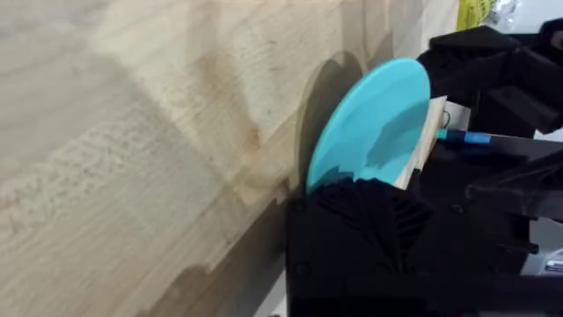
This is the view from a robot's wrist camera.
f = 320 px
(1) Tell me the depth offset from the plate near x=369, y=124 to the surface at x=465, y=148.
Solution: 190.2 cm
(2) depth of the surface at x=468, y=151
Solution: 206.6 cm
(3) How far does the surface at x=532, y=203 sit from the plate near x=369, y=124?
Solution: 10.9 cm
(4) quick q: the surface at x=532, y=203 under 47 cm from the cam? (yes/no)
Solution: Yes
